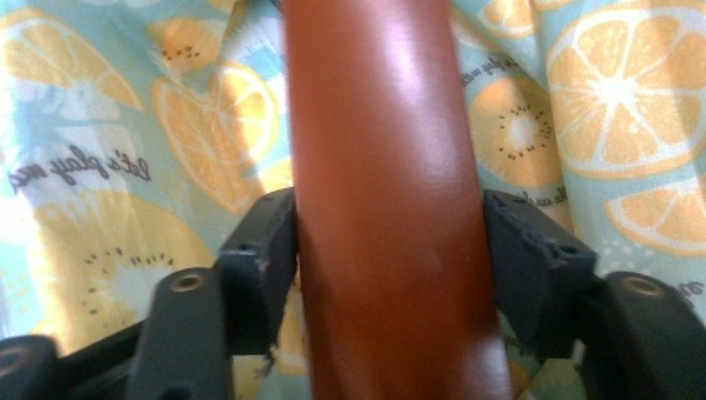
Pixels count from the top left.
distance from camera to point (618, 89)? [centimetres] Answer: 9.9
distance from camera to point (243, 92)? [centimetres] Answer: 14.9
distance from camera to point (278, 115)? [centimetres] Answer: 14.8
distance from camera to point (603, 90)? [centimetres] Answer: 10.2
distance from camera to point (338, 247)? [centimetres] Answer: 8.7
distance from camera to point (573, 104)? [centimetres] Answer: 10.8
